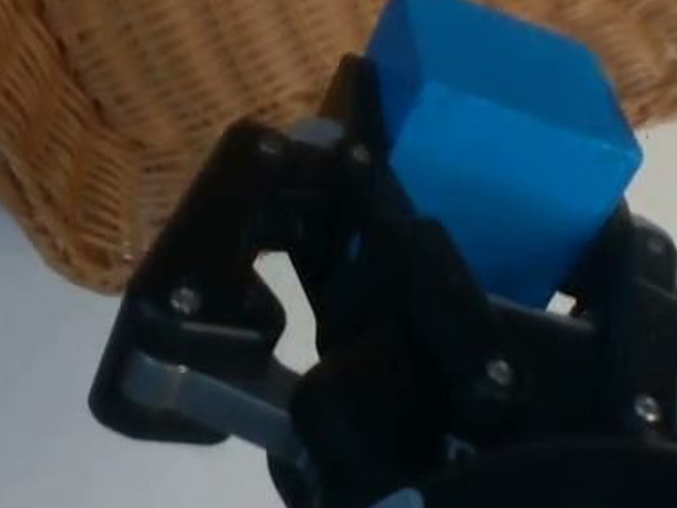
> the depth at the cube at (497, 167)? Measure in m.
It's roughly 0.197 meters from the lens.
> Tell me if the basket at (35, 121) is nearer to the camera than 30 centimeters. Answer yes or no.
No
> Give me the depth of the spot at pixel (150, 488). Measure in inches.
The depth is 20.6 inches.
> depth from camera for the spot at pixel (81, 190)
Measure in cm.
Maybe 40.2 centimeters.
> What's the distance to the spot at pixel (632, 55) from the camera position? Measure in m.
0.407 meters or so.
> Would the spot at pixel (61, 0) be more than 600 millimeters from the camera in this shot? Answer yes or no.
No
